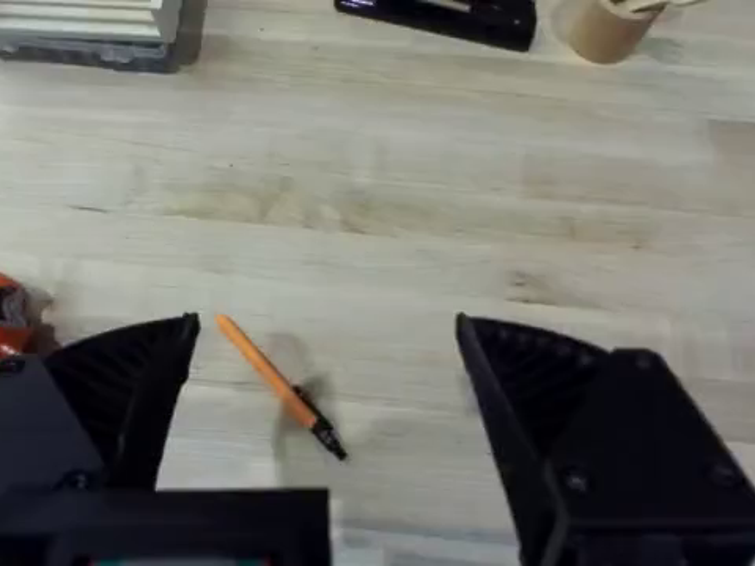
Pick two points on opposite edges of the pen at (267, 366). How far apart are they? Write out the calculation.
Actual span ≈ 14.2 cm
Edges: (226, 316), (344, 459)
Apparent span = sqrt((344 - 226)^2 + (459 - 316)^2) = 185 px
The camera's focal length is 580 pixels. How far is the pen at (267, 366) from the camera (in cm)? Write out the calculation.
Depth = focal length * actual span / apparent span = 580 * 14.2 / 185 = 44.5 cm
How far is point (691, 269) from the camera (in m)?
0.464
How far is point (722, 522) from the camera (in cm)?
9.7
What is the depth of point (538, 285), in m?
0.462
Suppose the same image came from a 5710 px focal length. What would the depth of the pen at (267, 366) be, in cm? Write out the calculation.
Depth = focal length * actual span / apparent span = 5710 * 14.2 / 185 = 438.3 cm
